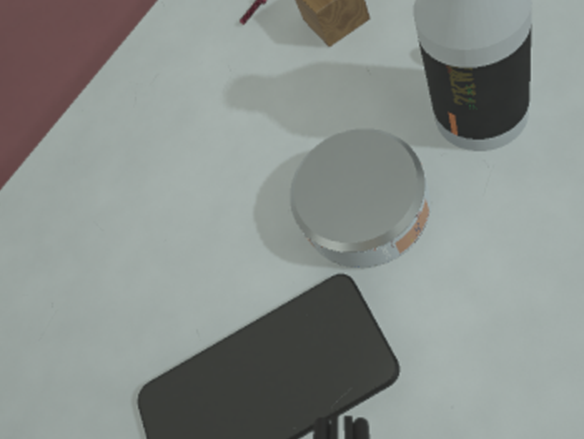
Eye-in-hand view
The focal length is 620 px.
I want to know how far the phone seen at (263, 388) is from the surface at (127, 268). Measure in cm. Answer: 13.9 centimeters
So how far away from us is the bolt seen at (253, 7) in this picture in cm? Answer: 50.8 centimeters
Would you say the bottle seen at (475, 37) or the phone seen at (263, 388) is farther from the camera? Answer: The phone
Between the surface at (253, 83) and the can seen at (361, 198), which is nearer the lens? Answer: The can seen at (361, 198)
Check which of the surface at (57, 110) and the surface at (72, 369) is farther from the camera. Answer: The surface at (57, 110)
